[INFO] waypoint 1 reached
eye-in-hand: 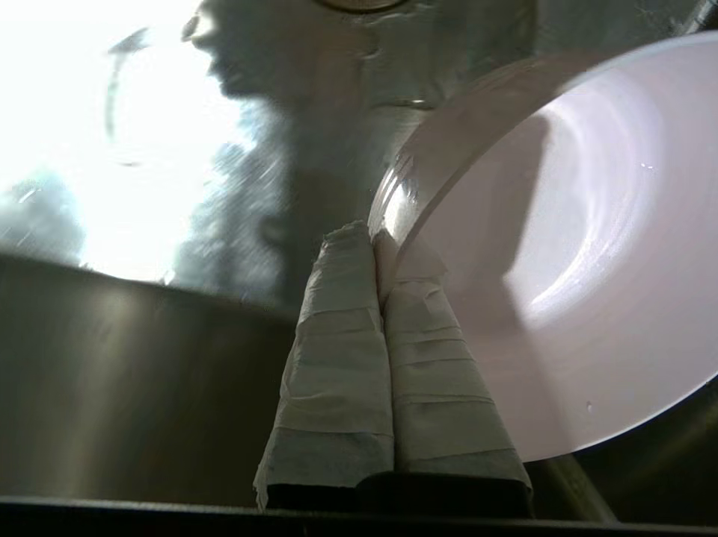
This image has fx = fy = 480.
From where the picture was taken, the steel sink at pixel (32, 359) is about 291 mm away.
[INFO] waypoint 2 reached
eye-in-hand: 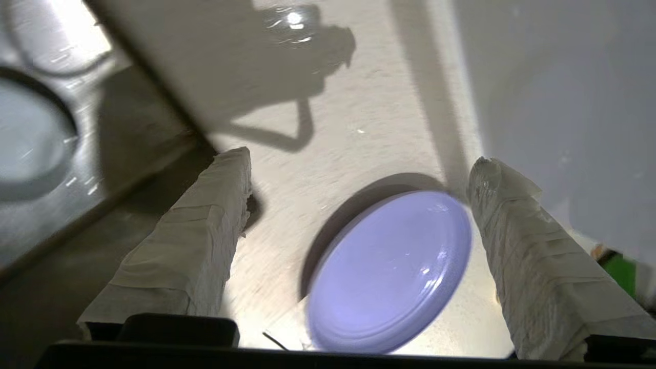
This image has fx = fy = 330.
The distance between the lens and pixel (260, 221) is 270 mm.
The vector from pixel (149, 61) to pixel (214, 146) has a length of 67 mm.
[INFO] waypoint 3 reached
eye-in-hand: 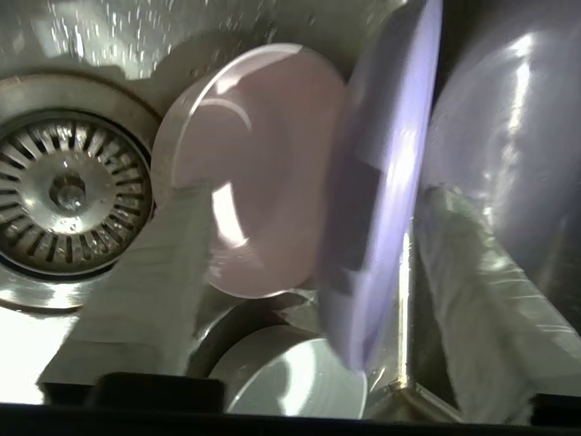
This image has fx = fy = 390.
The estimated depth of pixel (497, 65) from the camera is 250 mm.
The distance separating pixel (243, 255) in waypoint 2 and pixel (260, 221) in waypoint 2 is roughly 33 mm.
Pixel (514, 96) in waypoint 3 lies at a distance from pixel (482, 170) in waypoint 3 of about 52 mm.
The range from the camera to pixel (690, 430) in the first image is 291 mm.
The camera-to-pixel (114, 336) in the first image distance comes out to 309 mm.
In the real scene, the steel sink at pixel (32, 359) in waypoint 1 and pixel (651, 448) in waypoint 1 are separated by 392 mm, point to point.
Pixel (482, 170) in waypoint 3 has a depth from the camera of 280 mm.
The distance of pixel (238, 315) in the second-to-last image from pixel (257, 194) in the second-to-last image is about 113 mm.
